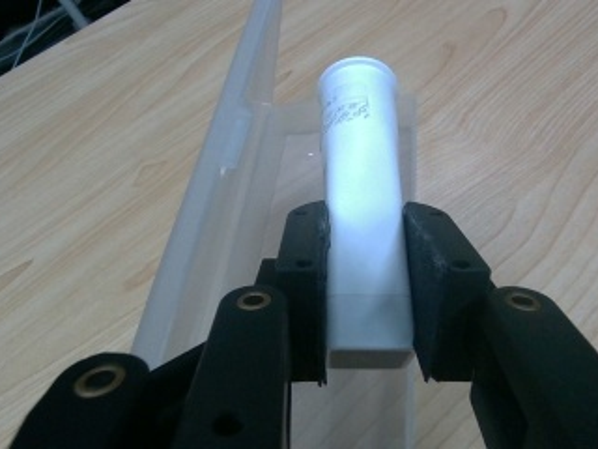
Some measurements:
[request] I need to know: is the surface at (x=475, y=358) nearer the camera than the white tube at (x=359, y=188) is?
Options: Yes | No
[reply] Yes
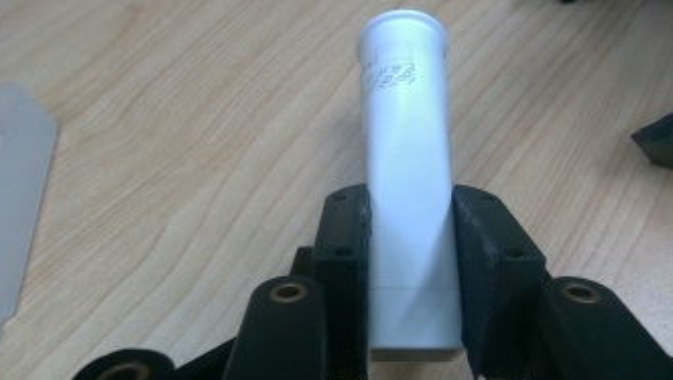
[request] I need to know: is the wooden counter at (x=190, y=118) nearer the camera than the white tube at (x=405, y=169) is?
Options: No | Yes
[reply] No
